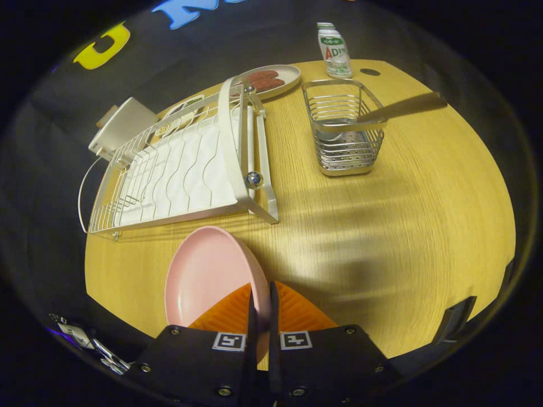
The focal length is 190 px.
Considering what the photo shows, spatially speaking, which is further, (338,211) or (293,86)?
(293,86)

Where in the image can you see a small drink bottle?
[335, 51]

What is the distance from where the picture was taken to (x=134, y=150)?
1.247 feet

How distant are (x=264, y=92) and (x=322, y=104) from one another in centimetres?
11.6

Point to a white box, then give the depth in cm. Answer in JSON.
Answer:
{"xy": [121, 127], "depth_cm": 32.8}

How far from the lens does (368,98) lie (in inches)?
10.55

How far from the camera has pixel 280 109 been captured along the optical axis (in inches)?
12.45

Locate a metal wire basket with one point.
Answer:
(345,133)

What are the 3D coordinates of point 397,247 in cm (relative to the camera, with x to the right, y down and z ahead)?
(13.3, 5.1, 15.6)

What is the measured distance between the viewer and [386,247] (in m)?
0.16

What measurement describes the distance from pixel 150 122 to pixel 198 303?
58.7cm

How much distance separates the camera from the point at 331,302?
153mm

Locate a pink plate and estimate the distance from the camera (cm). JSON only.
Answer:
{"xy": [206, 277], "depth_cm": 19.1}

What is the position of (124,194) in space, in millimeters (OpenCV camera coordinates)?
(-368, -30, 359)

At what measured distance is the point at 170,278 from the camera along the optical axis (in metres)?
0.20

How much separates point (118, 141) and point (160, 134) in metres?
0.12

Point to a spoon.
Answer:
(396, 110)

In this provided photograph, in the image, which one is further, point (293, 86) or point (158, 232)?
point (293, 86)

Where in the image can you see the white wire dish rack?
(181, 167)

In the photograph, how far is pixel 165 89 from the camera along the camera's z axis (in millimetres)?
450

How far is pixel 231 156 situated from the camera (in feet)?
0.44

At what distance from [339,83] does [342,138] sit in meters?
0.09

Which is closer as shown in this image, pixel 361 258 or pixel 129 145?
pixel 361 258
